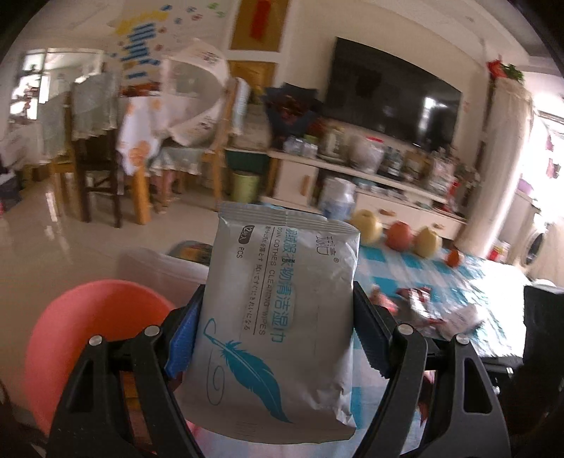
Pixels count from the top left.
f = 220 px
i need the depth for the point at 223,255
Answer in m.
~0.113 m
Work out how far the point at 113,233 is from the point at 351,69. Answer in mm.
~1971 mm
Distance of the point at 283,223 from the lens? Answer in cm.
~13.1 cm
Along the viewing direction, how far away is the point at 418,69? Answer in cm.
~109.0 cm
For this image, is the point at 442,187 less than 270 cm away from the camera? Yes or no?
yes
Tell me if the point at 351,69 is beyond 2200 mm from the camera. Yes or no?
no
